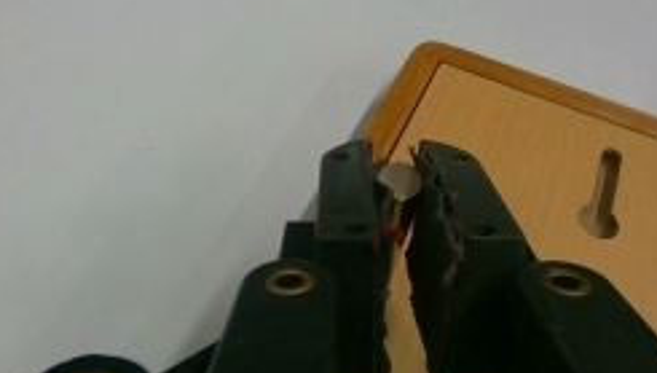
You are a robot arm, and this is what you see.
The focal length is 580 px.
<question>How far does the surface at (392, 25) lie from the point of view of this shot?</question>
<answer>8 inches</answer>
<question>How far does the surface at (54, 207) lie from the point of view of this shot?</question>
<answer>6 inches</answer>
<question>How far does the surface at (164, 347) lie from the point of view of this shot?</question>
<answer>6 inches</answer>
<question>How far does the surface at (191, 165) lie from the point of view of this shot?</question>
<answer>7 inches</answer>
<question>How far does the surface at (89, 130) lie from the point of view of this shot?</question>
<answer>7 inches</answer>
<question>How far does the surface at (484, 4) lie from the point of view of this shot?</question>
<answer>9 inches</answer>
